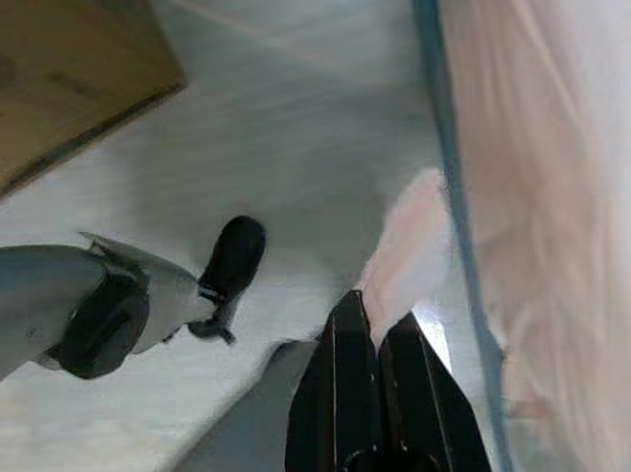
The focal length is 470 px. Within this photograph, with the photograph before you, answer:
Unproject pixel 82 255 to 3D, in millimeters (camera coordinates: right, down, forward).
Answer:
(-157, 13, 317)

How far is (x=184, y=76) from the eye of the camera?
67.8 cm

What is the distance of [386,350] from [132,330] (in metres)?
0.316

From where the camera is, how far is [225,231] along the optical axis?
0.657 m

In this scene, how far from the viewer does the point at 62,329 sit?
0.299 meters

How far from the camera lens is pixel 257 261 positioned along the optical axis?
0.657 m

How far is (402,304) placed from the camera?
3.12 inches

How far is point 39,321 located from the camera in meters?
0.273

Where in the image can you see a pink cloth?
(407, 252)

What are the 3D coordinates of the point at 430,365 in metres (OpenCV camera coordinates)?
(0.017, 0.019, 0.069)

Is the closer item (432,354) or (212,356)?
(432,354)

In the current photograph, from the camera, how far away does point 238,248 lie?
64.0 centimetres

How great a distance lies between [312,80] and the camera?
2.082 feet

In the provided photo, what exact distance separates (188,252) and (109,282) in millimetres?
359

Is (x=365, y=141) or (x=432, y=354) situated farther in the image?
(x=365, y=141)

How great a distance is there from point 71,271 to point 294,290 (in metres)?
0.379

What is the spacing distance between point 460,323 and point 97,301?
0.439 metres

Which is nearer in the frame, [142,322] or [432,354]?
[432,354]
